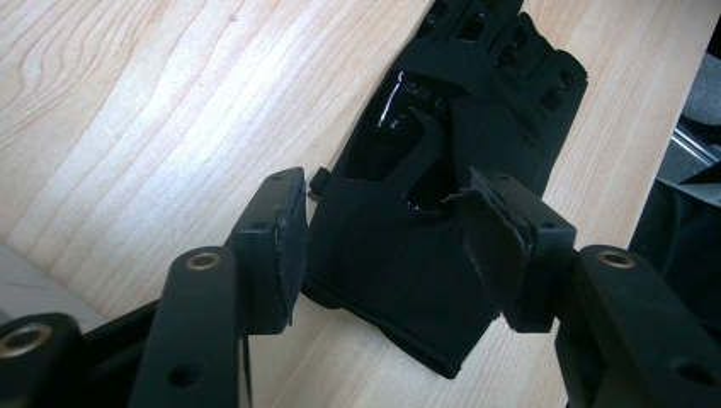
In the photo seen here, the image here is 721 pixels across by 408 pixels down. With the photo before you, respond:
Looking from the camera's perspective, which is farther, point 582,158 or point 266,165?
point 582,158

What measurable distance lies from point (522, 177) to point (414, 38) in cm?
9.0

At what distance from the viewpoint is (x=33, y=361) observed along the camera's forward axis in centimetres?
5.1

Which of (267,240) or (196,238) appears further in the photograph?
(196,238)

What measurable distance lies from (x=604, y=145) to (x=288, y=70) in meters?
0.179

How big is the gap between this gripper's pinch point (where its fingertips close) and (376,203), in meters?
0.044

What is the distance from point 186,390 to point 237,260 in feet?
0.108

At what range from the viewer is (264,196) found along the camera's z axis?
94 millimetres

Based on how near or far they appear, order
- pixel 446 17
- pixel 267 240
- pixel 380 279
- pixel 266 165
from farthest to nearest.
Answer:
pixel 446 17 → pixel 266 165 → pixel 380 279 → pixel 267 240

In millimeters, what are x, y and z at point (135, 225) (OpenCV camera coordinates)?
(-94, 9, 152)

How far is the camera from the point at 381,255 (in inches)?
5.88

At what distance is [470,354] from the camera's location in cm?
16.4

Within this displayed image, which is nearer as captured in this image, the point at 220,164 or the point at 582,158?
the point at 220,164

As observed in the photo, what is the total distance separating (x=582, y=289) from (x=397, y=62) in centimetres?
14.6

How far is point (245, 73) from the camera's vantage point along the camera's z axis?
180 mm

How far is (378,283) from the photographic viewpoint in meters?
0.146

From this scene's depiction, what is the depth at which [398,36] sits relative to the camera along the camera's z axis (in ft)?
0.663

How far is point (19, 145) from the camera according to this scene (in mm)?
152

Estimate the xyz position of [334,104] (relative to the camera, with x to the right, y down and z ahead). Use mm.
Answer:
(-13, -50, 184)

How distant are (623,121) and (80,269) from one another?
0.283 meters

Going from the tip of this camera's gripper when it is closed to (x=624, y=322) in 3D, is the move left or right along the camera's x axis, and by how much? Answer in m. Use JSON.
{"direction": "right", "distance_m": 0.030}

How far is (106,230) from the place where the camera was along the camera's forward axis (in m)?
0.150

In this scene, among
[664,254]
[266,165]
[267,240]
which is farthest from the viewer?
[664,254]

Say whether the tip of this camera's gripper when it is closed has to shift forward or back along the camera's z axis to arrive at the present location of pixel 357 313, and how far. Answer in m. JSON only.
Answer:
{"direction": "forward", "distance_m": 0.031}

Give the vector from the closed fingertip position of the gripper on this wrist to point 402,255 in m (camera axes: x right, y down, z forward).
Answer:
(0.007, 0.019, 0.039)

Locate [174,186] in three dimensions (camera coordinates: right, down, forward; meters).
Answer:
(-0.081, -0.008, 0.160)

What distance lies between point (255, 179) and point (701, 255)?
0.883 feet
